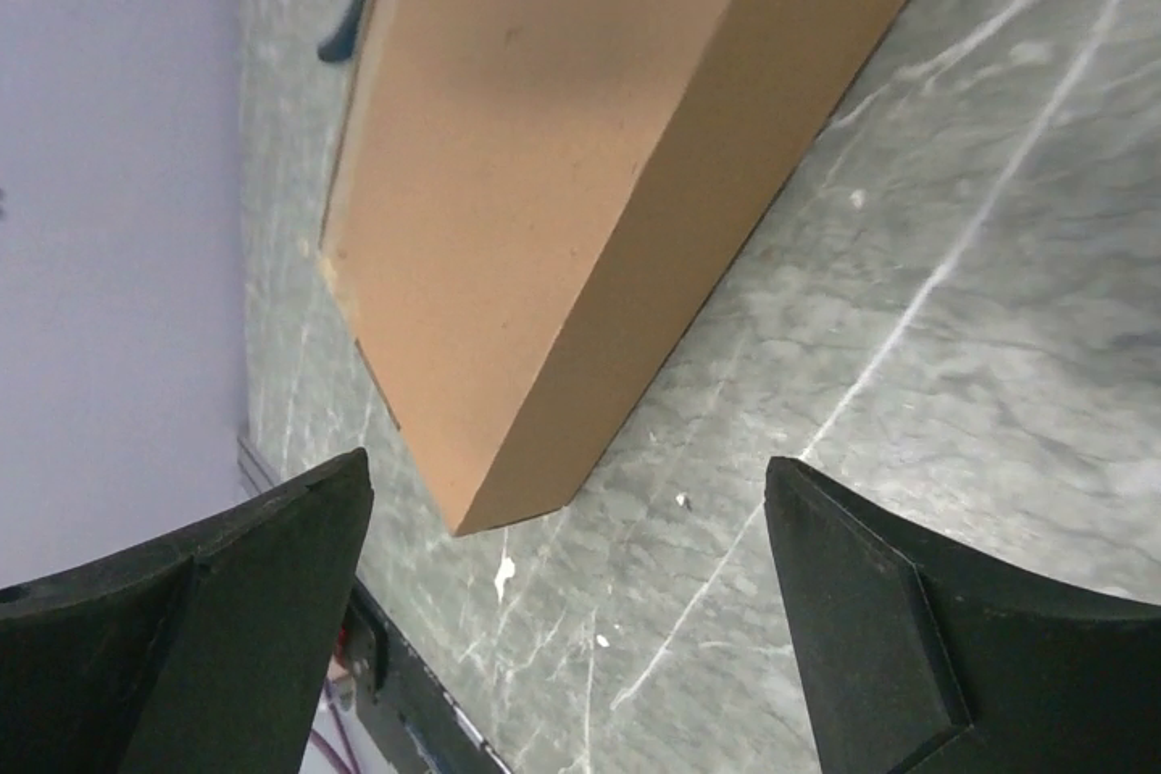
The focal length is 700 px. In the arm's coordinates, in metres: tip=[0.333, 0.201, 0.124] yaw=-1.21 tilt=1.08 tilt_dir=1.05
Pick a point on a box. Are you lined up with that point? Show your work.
Box: at (576, 137)
Spot straight below the gripper: (851, 416)
Gap right in the image ~ -0.054 m
Gap up in the image ~ 0.084 m
Image right, in the arm's axes = (cos(yaw), sin(yaw)) = (cos(-1.21), sin(-1.21)) = (0.353, -0.936)
Image up, in the arm's axes = (-sin(yaw), cos(yaw)) = (0.936, 0.353)
Move = gap right * image right + gap up * image up = -0.054 * (0.353, -0.936) + 0.084 * (0.936, 0.353) = (0.060, 0.080) m
Goal = tip + move = (0.333, 0.201) + (0.060, 0.080) = (0.393, 0.281) m
Distance to move = sqrt(0.060**2 + 0.080**2) = 0.100 m
Lined up (within 0.02 m)? 0.100 >= 0.02, so no
